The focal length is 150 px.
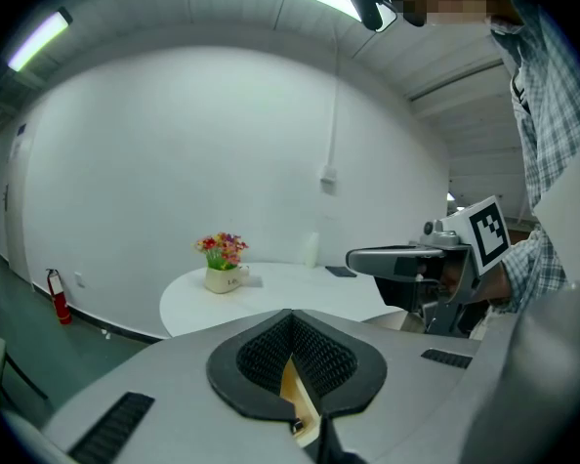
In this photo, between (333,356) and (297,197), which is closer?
(333,356)

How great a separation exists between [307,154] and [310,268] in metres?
0.675

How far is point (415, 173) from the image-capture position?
3.590 feet

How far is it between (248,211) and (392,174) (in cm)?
112.6

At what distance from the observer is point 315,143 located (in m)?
0.826

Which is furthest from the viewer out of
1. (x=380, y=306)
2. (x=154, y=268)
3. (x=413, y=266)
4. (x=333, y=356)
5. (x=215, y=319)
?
(x=154, y=268)

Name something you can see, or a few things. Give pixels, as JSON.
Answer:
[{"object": "drawer", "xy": [295, 383]}]

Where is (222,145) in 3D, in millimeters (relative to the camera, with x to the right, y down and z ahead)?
(-362, -471, 689)

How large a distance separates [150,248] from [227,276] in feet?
2.037

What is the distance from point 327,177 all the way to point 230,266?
712 millimetres

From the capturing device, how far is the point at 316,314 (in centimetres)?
9.9

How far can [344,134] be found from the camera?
0.867m

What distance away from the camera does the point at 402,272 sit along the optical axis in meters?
0.128

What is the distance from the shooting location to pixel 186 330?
25.1cm

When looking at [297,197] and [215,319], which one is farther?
[297,197]

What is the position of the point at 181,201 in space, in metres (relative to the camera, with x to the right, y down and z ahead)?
(-0.577, -0.165, 0.670)

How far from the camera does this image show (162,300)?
317 millimetres

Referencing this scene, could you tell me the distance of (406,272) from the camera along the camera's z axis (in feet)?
0.409
